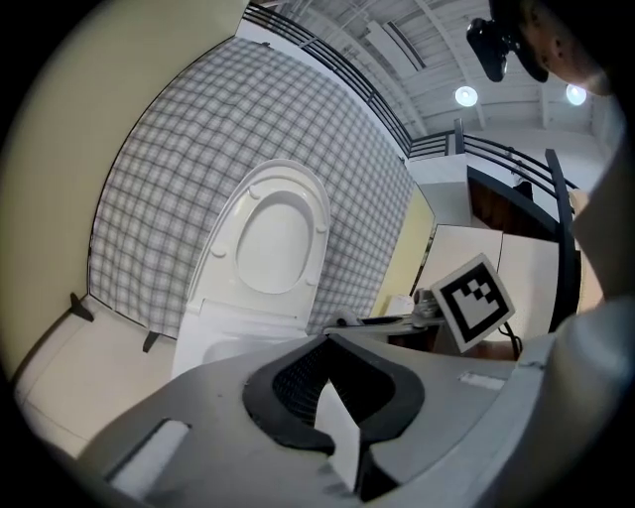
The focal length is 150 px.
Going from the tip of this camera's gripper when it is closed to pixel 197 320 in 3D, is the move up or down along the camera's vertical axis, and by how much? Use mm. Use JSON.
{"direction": "down", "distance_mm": 107}

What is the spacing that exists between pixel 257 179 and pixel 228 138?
0.39 m

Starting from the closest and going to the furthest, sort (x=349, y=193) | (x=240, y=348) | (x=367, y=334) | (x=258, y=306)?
(x=367, y=334) → (x=240, y=348) → (x=258, y=306) → (x=349, y=193)

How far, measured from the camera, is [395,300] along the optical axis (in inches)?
47.33

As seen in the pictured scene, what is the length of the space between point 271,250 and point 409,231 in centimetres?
134.7

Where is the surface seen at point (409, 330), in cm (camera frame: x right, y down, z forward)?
(8.2, 7.0, 11.8)

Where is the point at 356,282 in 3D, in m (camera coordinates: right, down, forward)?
(0.268, 0.196, 1.061)

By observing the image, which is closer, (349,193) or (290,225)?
(290,225)

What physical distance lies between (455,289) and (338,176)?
84.3 cm

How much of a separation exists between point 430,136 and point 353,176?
121.32 inches

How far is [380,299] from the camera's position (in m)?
1.28

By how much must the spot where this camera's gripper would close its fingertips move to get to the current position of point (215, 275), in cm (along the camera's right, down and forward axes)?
(-27.8, -0.1, 23.3)

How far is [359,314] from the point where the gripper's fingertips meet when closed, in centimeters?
119.6

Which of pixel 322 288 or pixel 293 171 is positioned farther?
pixel 322 288

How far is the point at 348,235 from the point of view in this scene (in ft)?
3.02

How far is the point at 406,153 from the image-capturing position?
238.1 cm

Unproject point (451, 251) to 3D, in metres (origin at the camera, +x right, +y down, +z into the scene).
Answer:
(1.578, -0.047, 1.452)

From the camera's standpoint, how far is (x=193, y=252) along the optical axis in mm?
519

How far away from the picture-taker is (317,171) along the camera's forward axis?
717 millimetres

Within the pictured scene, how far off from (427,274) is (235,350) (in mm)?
1988

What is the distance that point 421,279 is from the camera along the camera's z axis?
64.13 inches

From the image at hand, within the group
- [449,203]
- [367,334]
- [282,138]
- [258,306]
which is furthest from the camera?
[449,203]

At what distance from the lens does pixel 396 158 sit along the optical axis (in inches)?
41.37

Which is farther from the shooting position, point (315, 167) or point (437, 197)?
point (437, 197)

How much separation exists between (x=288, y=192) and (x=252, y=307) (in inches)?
14.31

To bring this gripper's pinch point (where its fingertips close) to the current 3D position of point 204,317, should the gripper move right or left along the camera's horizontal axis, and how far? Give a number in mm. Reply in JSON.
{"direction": "left", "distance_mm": 297}

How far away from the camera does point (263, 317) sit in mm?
418
